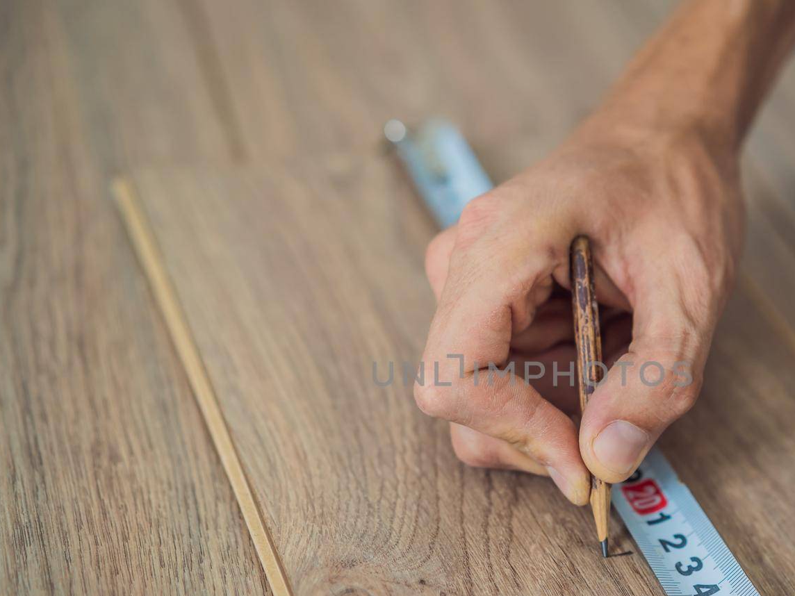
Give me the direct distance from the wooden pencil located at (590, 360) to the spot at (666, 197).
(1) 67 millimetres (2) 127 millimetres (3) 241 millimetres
(1) 67 millimetres

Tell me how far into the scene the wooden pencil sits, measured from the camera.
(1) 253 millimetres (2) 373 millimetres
(2) 373 millimetres

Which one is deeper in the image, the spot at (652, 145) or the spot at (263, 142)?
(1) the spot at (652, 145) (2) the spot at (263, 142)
(2) the spot at (263, 142)

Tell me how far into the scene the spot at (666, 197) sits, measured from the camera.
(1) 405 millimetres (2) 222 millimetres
(1) 405 millimetres

